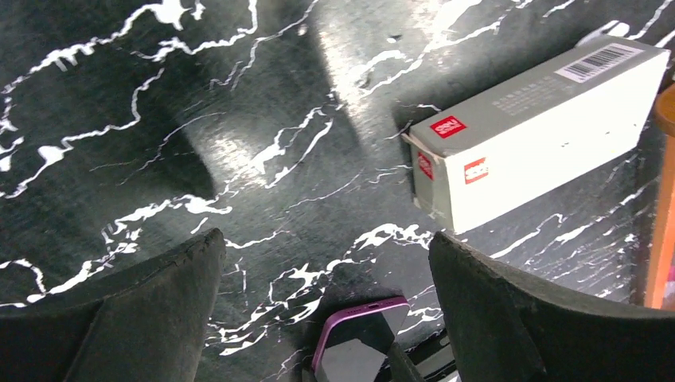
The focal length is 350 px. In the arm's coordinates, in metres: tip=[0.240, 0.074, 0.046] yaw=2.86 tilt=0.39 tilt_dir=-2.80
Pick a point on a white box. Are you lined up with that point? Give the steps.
White box: pixel (541, 135)
Spot straight below the gripper: (306, 193)
Error right in the image ≈ 0.098 m
Error up in the image ≈ 0.035 m
Image right, in the arm's axes = (cos(yaw), sin(yaw)) = (cos(2.86), sin(2.86)) = (-0.961, 0.278)
Image up, in the arm's axes = (-sin(yaw), cos(yaw)) = (-0.278, -0.961)
Move = error right × image right + error up × image up = 0.098 × (-0.961, 0.278) + 0.035 × (-0.278, -0.961) = (-0.104, -0.006) m
Target = tip + move = (0.240, 0.074) + (-0.104, -0.006) = (0.136, 0.068) m
Distance to move = √((-0.104)² + (-0.006)²) = 0.104 m
Lined up (within 0.02 m)? 0.104 ≥ 0.02, so no
